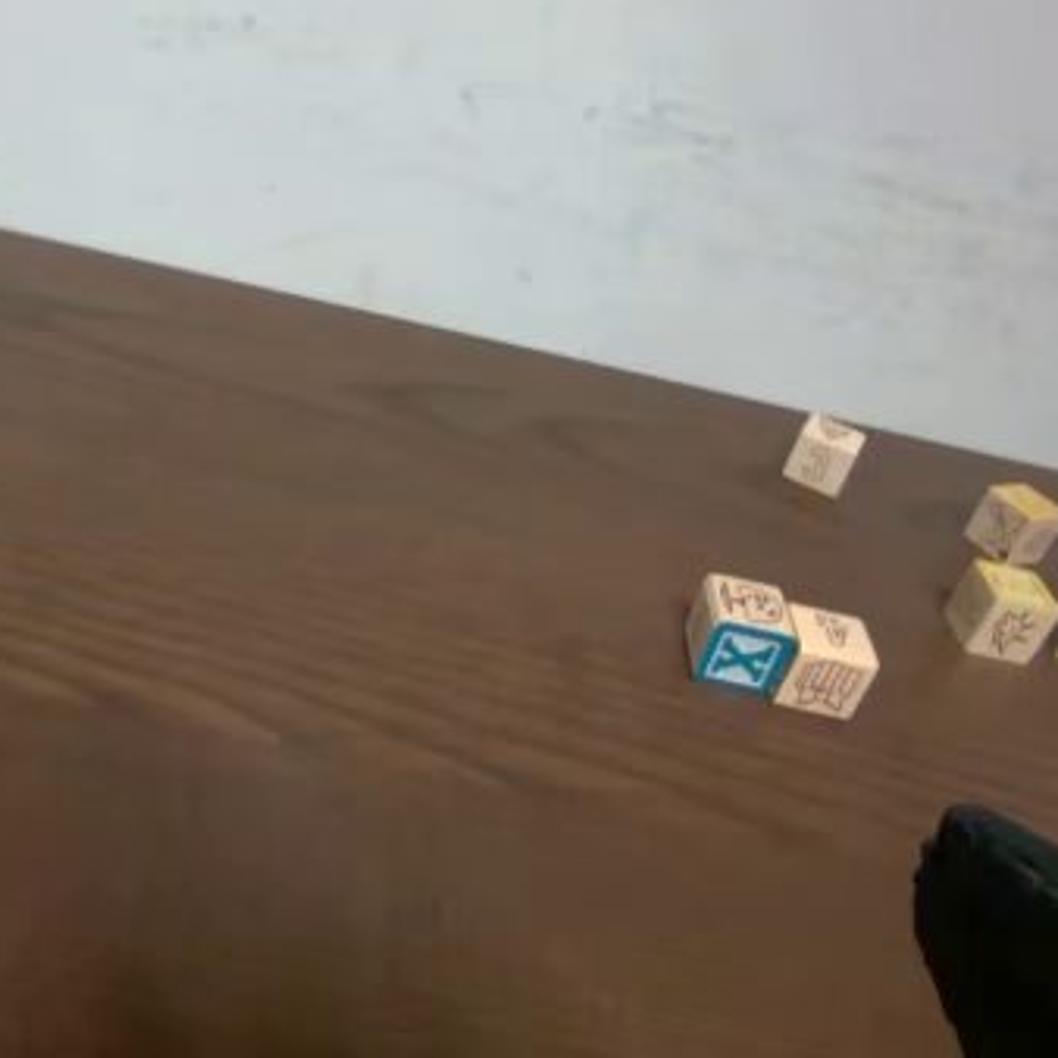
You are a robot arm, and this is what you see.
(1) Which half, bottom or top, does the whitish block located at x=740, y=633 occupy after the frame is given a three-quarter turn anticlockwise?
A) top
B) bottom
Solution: B)
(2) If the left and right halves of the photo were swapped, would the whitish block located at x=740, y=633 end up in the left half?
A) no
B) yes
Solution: B)
